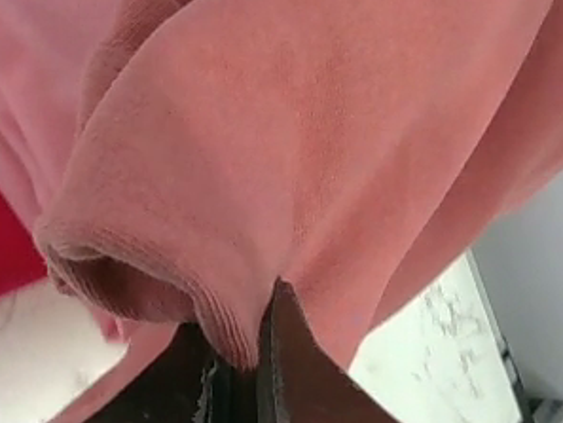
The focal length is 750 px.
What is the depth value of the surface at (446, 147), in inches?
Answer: Approximately 6.8 inches.
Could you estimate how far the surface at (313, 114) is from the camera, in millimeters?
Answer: I'd say 141 millimeters.
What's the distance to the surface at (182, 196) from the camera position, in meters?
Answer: It's roughly 0.115 meters from the lens.
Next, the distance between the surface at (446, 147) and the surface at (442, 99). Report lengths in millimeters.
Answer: The distance is about 12 millimeters.
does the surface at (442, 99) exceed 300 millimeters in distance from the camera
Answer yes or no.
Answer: no
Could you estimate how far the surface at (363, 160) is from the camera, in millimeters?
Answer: It's about 153 millimeters away.
